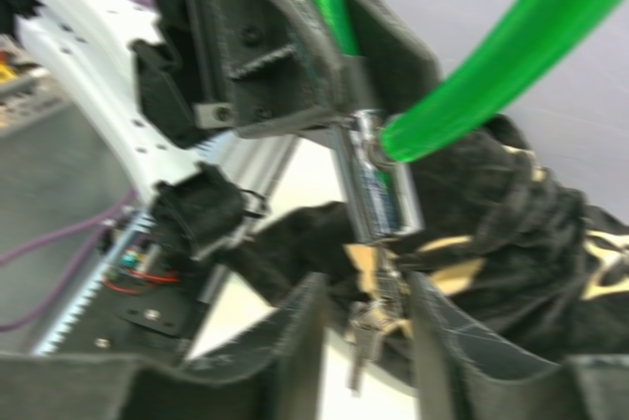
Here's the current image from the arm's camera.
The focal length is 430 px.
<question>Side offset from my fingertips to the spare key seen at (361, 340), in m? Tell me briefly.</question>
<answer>Close to 0.002 m left.</answer>
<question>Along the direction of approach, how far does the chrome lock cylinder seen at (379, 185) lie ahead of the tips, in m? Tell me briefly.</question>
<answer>Roughly 0.010 m.</answer>
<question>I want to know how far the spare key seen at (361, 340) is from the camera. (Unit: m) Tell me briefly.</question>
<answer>Its depth is about 0.143 m.</answer>
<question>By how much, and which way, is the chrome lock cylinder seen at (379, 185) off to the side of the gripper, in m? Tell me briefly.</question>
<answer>My estimate is 0.004 m right.</answer>
